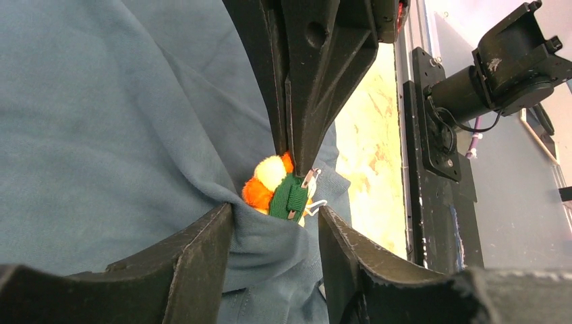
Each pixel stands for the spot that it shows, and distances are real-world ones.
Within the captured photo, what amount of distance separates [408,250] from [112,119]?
0.904 feet

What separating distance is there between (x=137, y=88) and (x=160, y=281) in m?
0.14

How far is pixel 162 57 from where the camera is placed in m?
0.18

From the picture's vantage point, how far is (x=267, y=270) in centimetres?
16.1

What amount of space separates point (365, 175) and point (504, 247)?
268 mm

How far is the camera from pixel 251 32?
4.47 inches

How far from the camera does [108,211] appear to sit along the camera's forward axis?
15.1 cm

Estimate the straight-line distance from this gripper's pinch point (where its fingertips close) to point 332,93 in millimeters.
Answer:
67

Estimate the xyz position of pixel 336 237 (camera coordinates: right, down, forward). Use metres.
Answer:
(0.016, 0.025, 0.100)

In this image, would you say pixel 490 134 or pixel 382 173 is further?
pixel 490 134

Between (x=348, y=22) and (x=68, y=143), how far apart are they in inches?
5.98

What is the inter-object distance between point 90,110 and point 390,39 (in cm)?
16.6

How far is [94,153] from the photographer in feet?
0.51

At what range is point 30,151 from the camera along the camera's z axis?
0.460 ft

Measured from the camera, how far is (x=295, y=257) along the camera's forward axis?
16.4 cm

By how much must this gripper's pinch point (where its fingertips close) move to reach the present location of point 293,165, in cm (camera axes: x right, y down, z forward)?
(0.9, -2.4, 0.1)

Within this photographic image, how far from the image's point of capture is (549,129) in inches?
27.68

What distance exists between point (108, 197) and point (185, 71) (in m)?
0.10

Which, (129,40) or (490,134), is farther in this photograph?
(490,134)

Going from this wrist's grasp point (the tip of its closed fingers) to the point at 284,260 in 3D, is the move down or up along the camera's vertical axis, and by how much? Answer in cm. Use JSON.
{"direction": "down", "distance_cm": 3.0}

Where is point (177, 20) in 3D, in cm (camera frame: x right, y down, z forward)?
(-8.3, -10.6, 21.4)

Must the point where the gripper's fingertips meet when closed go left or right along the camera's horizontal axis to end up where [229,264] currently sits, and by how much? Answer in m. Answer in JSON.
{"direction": "left", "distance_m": 0.024}

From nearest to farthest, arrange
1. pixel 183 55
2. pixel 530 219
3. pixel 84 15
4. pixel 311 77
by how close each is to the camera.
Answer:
pixel 311 77
pixel 84 15
pixel 183 55
pixel 530 219

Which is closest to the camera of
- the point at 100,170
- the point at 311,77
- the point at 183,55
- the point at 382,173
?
the point at 311,77

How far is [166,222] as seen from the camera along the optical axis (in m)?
0.16

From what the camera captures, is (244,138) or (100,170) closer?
(100,170)

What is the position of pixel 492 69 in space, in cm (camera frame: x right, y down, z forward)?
(22.0, -10.1, 31.4)
